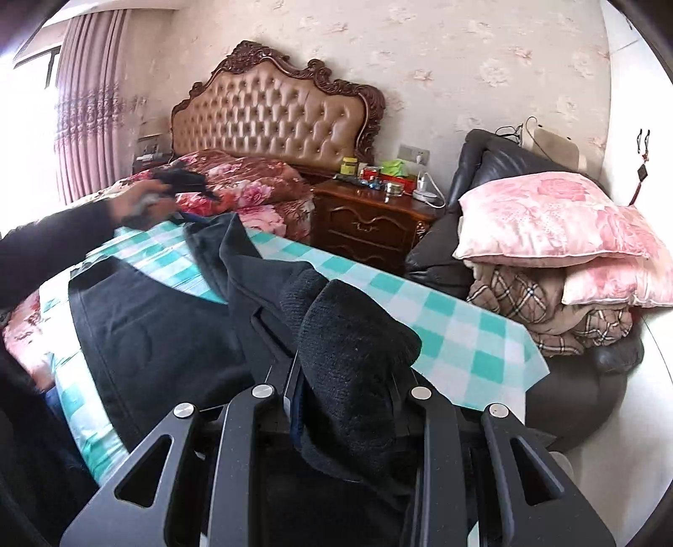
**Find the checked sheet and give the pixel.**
[463, 337]

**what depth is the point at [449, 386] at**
about 31 centimeters

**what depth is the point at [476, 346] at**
about 37 centimeters

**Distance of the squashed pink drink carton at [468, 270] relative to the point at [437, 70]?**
not in view

